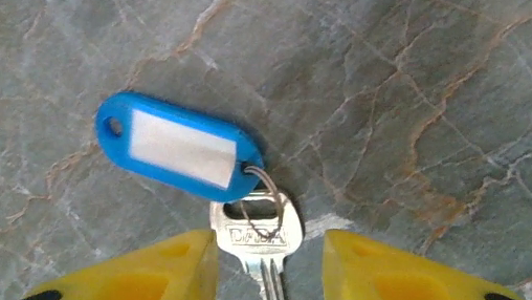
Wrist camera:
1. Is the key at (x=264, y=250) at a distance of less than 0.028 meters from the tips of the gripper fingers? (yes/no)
yes
